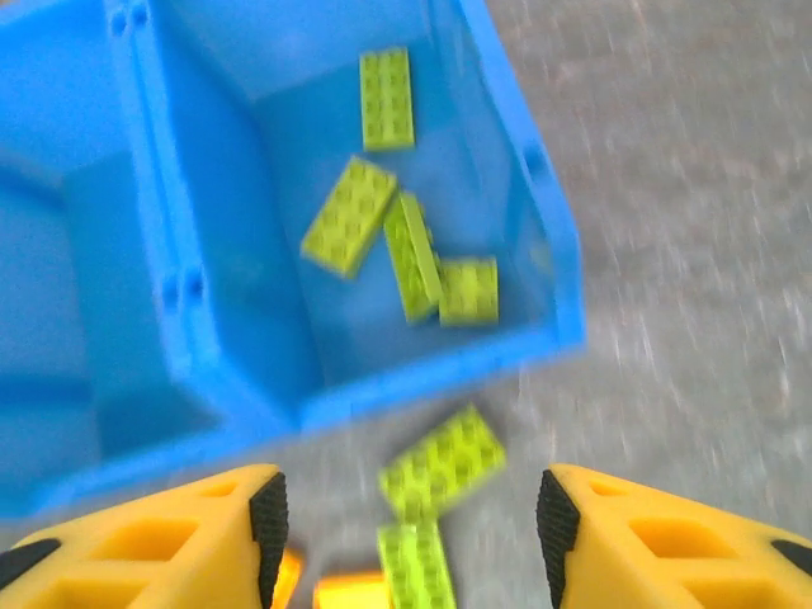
If the gripper pushed the green lego near (339,237) sideways away from itself, which way would the green lego near (339,237) slide, right or left, from the camera's view?
Answer:
left
Once the image is turned upside down by a half-turn rotation, is the green lego near (339,237) on the left or right of the lime brick near (470,303)?
Answer:
right
